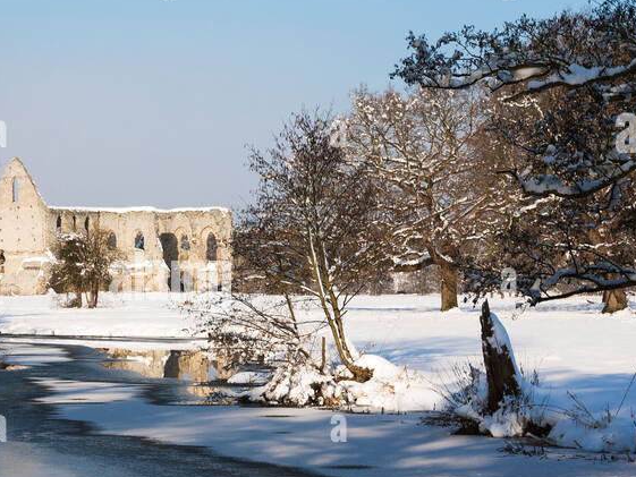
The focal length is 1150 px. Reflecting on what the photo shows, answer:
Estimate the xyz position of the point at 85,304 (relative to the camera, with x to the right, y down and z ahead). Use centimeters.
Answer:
(-1398, 393, 6857)

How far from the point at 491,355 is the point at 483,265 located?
10.6ft

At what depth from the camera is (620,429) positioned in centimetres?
1403

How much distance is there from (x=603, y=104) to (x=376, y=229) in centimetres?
2288

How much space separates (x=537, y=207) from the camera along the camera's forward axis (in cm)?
1650

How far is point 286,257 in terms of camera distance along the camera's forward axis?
871 inches

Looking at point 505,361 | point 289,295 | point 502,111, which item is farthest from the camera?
point 502,111

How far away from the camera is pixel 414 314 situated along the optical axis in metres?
38.9

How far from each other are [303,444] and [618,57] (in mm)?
5759

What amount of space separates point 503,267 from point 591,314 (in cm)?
2671

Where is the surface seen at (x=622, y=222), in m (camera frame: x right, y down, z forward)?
(3.08, -0.14, 12.31)

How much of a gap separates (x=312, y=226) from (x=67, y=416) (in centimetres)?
613

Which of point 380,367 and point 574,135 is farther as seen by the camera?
point 380,367

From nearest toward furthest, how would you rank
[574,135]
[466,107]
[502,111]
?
[574,135] → [502,111] → [466,107]

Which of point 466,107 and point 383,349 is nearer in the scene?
point 383,349

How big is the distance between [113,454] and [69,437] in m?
1.83

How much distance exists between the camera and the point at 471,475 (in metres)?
12.0

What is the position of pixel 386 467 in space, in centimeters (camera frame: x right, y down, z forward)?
(74, 249, 1255)

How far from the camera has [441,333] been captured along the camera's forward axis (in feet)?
101

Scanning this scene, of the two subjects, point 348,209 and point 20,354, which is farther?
point 20,354

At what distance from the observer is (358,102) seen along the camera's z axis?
43318mm

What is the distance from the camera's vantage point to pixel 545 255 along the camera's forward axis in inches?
481

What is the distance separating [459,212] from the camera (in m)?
40.7
